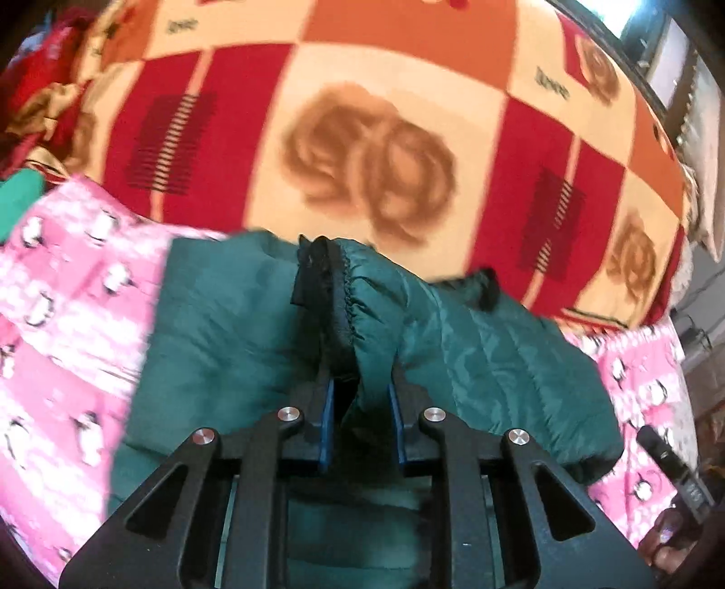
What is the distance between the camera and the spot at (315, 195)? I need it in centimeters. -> 29.2 centimeters
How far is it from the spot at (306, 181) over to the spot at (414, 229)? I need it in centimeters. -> 13.5 centimeters
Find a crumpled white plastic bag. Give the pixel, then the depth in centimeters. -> can't see any crumpled white plastic bag
